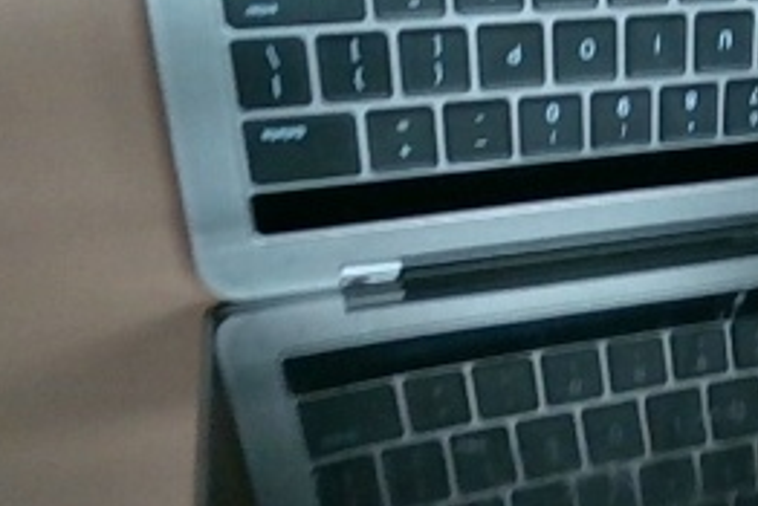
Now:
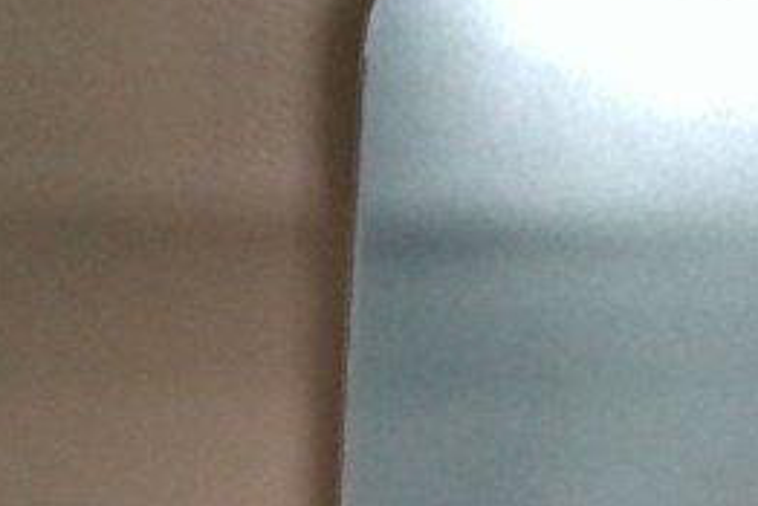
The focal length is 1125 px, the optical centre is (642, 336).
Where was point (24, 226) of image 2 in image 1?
out of view
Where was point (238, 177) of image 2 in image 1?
out of view
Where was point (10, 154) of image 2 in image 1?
out of view
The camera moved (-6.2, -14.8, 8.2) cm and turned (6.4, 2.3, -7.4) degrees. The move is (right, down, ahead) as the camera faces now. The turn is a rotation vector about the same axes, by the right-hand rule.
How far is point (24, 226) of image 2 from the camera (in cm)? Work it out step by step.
Match in image 1: out of view, so can't triangulate
Depth by eye ≈ 11.9 cm
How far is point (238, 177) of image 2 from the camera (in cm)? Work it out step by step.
Match in image 1: out of view, so can't triangulate
Depth by eye ≈ 12.5 cm
